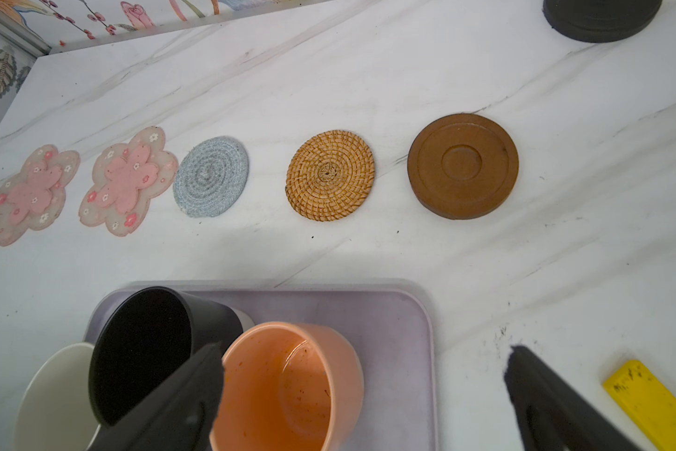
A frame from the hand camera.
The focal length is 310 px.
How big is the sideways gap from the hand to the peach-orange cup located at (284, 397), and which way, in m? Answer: left by 0.07 metres
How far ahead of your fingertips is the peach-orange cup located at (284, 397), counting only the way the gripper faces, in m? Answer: 0.11 metres
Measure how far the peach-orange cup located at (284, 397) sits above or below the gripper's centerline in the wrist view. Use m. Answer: down by 0.19 metres
